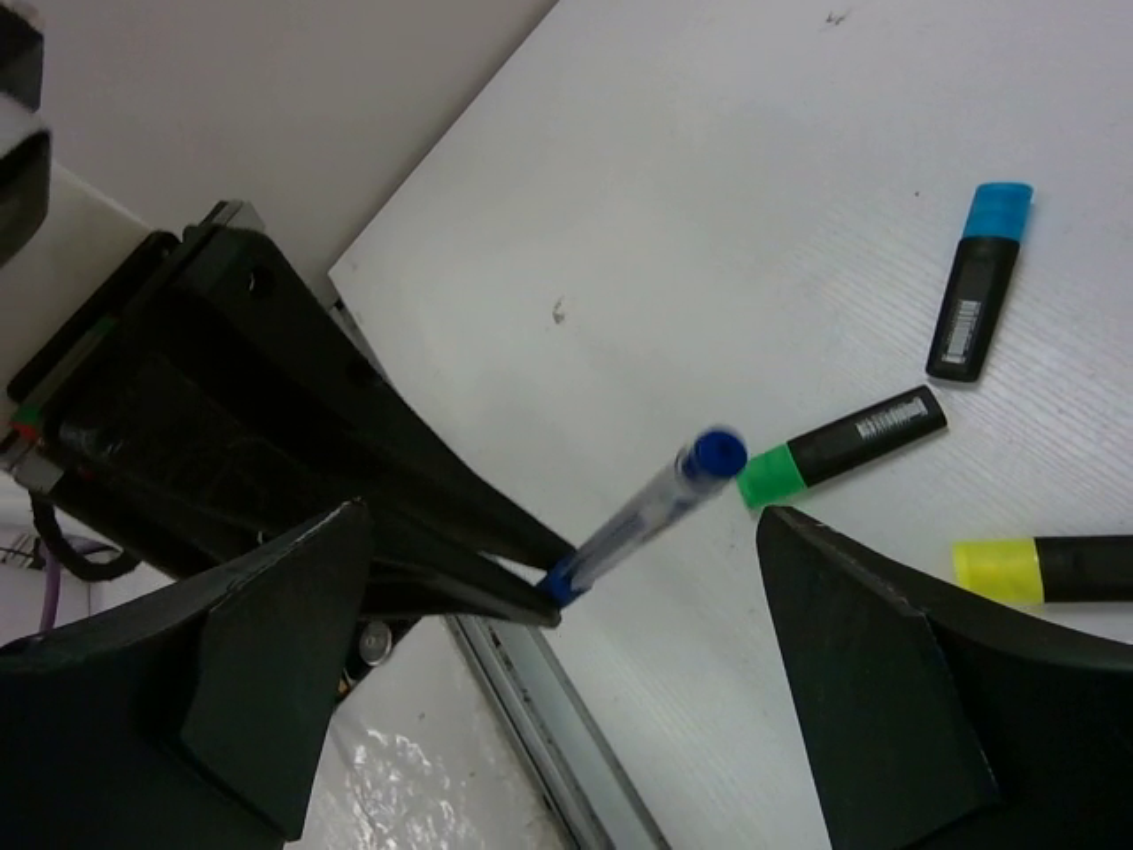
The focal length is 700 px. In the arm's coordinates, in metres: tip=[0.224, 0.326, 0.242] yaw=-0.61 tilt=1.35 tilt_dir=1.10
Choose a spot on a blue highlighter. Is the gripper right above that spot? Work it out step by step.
Blue highlighter: at (978, 285)
Going straight down, the gripper lands at: (833, 651)
Gap right in the picture ≈ 0.100 m
Gap up in the picture ≈ 0.161 m
Picture right, in the arm's axes = (cos(yaw), sin(yaw)) = (cos(-0.61), sin(-0.61)) = (0.820, -0.573)
Picture up, in the arm's axes = (-sin(yaw), cos(yaw)) = (0.573, 0.820)
Move = gap right × picture right + gap up × picture up = 0.100 × (0.820, -0.573) + 0.161 × (0.573, 0.820) = (0.174, 0.075) m
New position = tip + move = (0.224, 0.326) + (0.174, 0.075) = (0.398, 0.401) m
Distance to move = √(0.174² + 0.075²) = 0.189 m
Lined up (within 0.02 m)? 0.189 ≥ 0.02, so no
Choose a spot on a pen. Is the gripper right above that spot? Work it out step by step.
Pen: at (647, 505)
Going straight down, the gripper lands at: (833, 651)
Gap right in the picture ≈ 0.024 m (measured parallel to the ground, though from here the point appears left of the landing spot)
Gap up in the picture ≈ -0.004 m
Picture right, in the arm's axes = (cos(yaw), sin(yaw)) = (cos(-0.61), sin(-0.61)) = (0.820, -0.573)
Picture up, in the arm's axes = (-sin(yaw), cos(yaw)) = (0.573, 0.820)
Move = gap right × picture right + gap up × picture up = 0.024 × (0.820, -0.573) + (-0.004) × (0.573, 0.820) = (0.017, -0.017) m
New position = tip + move = (0.224, 0.326) + (0.017, -0.017) = (0.241, 0.309) m
Distance to move = √(0.017² + (-0.017)²) = 0.024 m
Lined up (within 0.02 m)? 0.024 ≥ 0.02, so no
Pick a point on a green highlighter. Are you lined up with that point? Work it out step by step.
Green highlighter: at (848, 448)
Going straight down, the gripper lands at: (833, 651)
Gap right in the picture ≈ 0.026 m
Gap up in the picture ≈ 0.092 m
Picture right, in the arm's axes = (cos(yaw), sin(yaw)) = (cos(-0.61), sin(-0.61)) = (0.820, -0.573)
Picture up, in the arm's axes = (-sin(yaw), cos(yaw)) = (0.573, 0.820)
Move = gap right × picture right + gap up × picture up = 0.026 × (0.820, -0.573) + 0.092 × (0.573, 0.820) = (0.074, 0.061) m
New position = tip + move = (0.224, 0.326) + (0.074, 0.061) = (0.298, 0.387) m
Distance to move = √(0.074² + 0.061²) = 0.096 m
Lined up (within 0.02 m)? 0.096 ≥ 0.02, so no
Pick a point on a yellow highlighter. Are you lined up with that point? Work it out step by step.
Yellow highlighter: at (1045, 567)
Going straight down, the gripper lands at: (833, 651)
Gap right in the picture ≈ 0.092 m
Gap up in the picture ≈ 0.023 m
Picture right, in the arm's axes = (cos(yaw), sin(yaw)) = (cos(-0.61), sin(-0.61)) = (0.820, -0.573)
Picture up, in the arm's axes = (-sin(yaw), cos(yaw)) = (0.573, 0.820)
Move = gap right × picture right + gap up × picture up = 0.092 × (0.820, -0.573) + 0.023 × (0.573, 0.820) = (0.089, -0.034) m
New position = tip + move = (0.224, 0.326) + (0.089, -0.034) = (0.313, 0.292) m
Distance to move = √(0.089² + (-0.034)²) = 0.095 m
Lined up (within 0.02 m)? 0.095 ≥ 0.02, so no
